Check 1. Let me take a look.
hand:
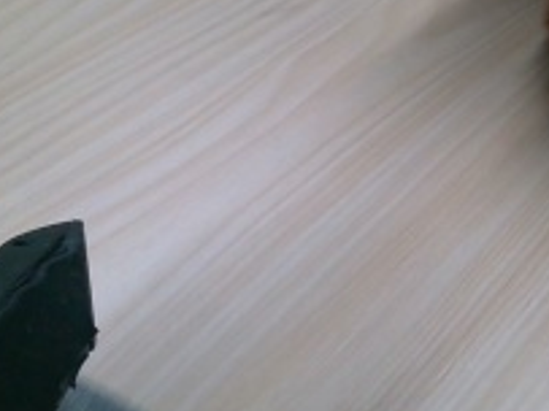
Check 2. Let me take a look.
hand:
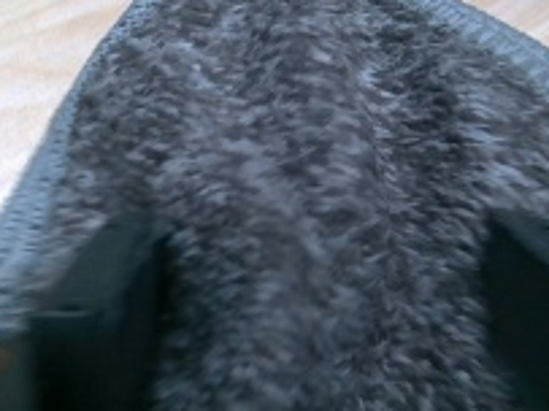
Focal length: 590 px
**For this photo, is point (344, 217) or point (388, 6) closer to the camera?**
point (344, 217)

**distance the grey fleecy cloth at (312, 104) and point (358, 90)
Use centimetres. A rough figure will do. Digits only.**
1

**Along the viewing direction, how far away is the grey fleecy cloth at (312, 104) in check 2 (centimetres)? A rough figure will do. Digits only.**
11

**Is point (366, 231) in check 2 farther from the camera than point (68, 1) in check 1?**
No.

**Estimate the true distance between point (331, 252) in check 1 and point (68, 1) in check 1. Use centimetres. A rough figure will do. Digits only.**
16

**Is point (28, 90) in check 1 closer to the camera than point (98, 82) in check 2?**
No.

